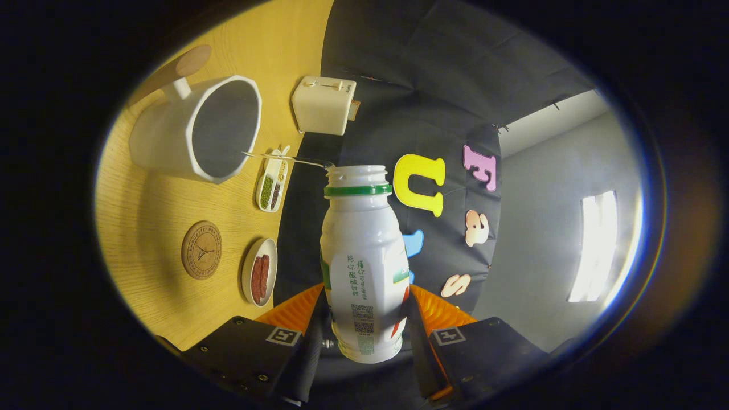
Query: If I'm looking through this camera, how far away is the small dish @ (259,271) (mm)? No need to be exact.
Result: 383
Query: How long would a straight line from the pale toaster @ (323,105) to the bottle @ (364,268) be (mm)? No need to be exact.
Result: 520
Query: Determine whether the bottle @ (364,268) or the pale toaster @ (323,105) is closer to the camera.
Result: bottle
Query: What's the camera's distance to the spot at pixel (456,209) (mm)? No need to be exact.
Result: 910
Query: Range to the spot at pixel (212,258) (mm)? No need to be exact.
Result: 215
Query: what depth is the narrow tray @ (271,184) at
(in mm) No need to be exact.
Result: 453
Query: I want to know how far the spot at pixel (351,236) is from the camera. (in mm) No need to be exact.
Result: 87
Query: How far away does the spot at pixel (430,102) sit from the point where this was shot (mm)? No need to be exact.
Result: 867
